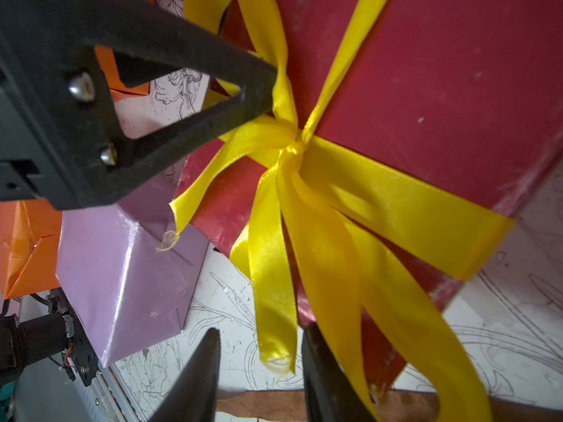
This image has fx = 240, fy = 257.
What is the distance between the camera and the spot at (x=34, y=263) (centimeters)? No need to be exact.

The depth is 23cm.

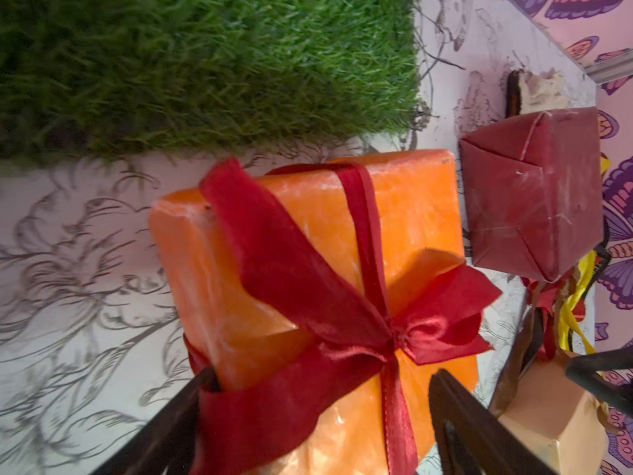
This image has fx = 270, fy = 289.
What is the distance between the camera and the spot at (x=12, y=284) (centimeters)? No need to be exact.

The depth is 11cm.

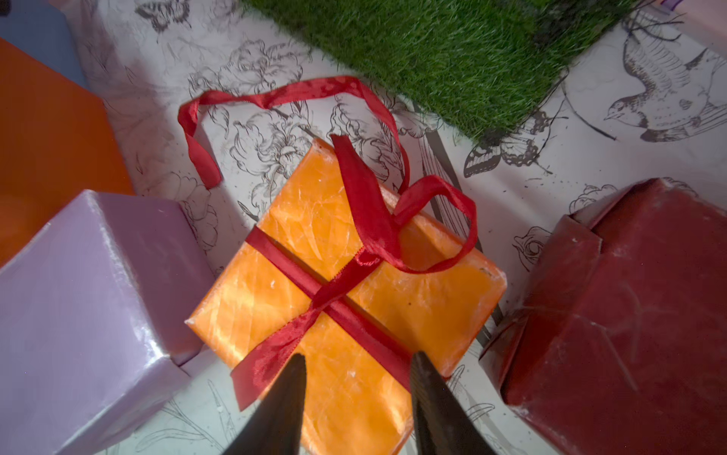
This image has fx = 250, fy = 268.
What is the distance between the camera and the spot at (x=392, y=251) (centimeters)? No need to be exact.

The depth is 12cm.

